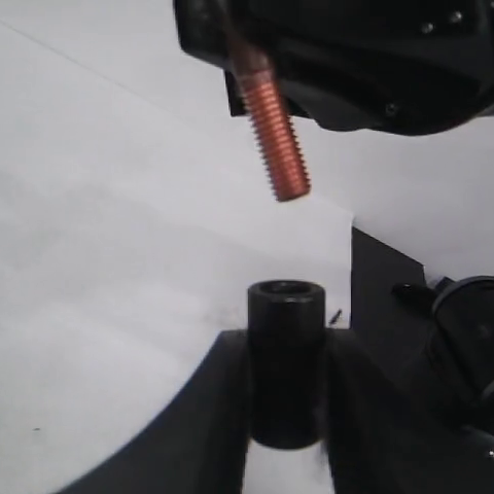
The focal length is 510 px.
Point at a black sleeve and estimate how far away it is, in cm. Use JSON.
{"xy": [283, 369], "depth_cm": 10.4}
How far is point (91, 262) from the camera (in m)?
0.42
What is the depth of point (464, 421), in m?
0.44
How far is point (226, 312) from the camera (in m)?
0.46
